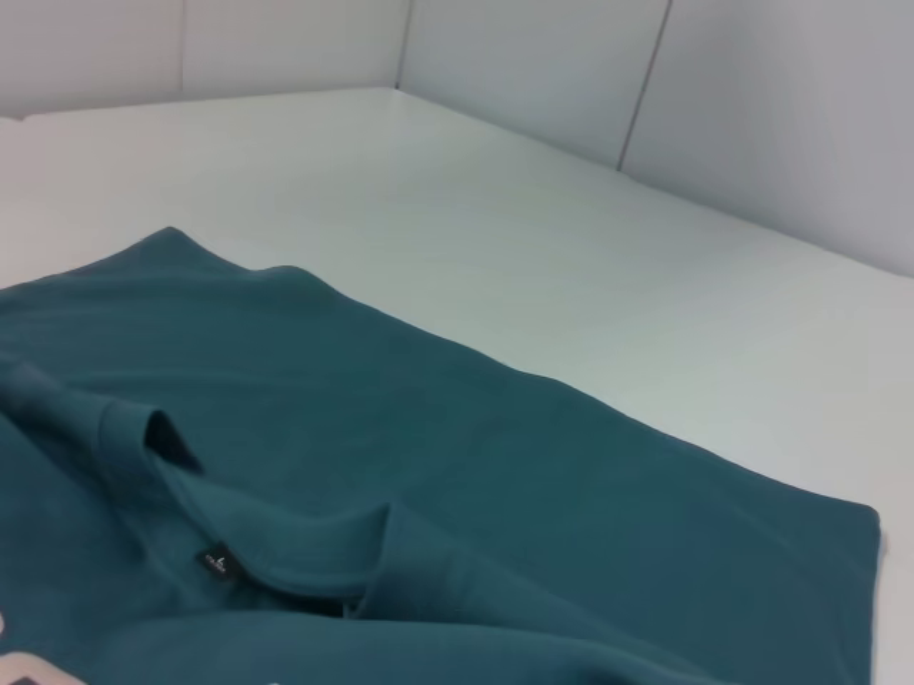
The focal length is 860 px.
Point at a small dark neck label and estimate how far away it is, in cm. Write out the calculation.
Pixel: (217, 560)
Edge pixels: (209, 550), (236, 577)
Size in pixels = sqrt((236 - 209)**2 + (577 - 550)**2) = 38 px
Physical size ~ 1.7 cm
Distance from the camera = focal length * physical size / size in pixels = 860 * 1.7 / 38 = 38.5 cm
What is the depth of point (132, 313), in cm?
54.9
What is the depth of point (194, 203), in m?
0.753
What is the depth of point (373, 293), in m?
0.662
